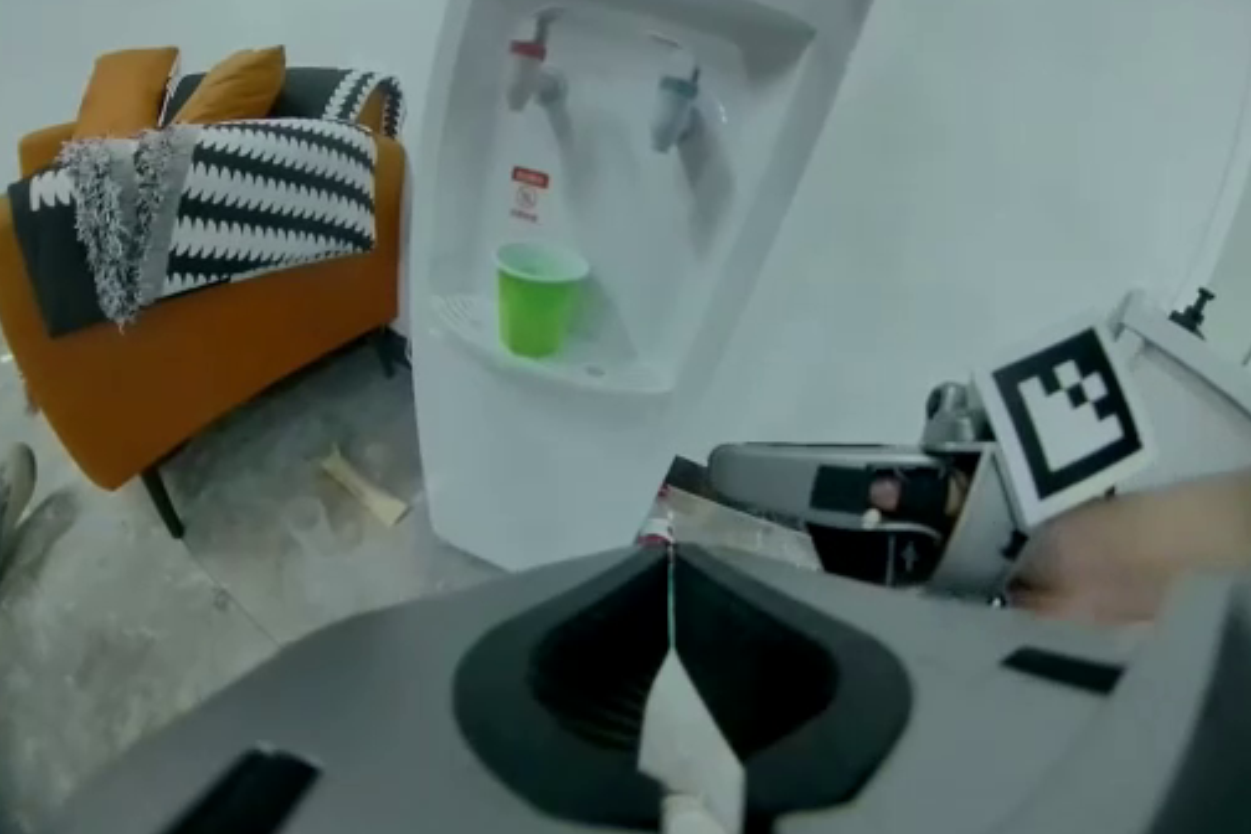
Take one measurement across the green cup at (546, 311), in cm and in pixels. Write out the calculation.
Physical span ≈ 9.1 cm
Endpoints: (546, 246), (546, 358)
Span in pixels = 358 − 246 = 112 px
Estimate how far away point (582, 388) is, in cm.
29.9
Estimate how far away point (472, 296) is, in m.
0.33
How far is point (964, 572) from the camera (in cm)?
10.4
